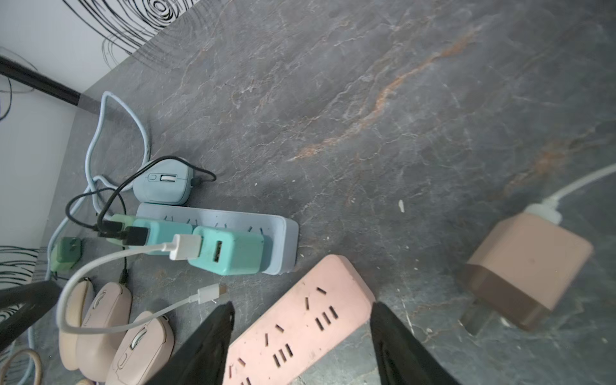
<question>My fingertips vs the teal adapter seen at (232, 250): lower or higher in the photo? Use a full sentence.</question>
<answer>In the photo, the fingertips appear lower than the teal adapter seen at (232, 250).</answer>
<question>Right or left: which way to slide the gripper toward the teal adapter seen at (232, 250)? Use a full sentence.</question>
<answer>In the photo, the teal adapter seen at (232, 250) is found to the left of the gripper.</answer>
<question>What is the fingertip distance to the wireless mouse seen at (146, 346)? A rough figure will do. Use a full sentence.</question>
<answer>The separation between the fingertips and the wireless mouse seen at (146, 346) measures 228 millimetres.</answer>
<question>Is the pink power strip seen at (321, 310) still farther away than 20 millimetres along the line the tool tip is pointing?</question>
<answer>Yes.</answer>
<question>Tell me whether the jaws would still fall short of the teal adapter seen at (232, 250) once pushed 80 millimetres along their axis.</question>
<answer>No.</answer>
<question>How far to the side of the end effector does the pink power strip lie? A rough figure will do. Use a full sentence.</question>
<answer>The lateral move that lines the hand up with the pink power strip is 13 millimetres to the right.</answer>
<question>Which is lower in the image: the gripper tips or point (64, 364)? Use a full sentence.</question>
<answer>Point (64, 364) is lower in the image.</answer>
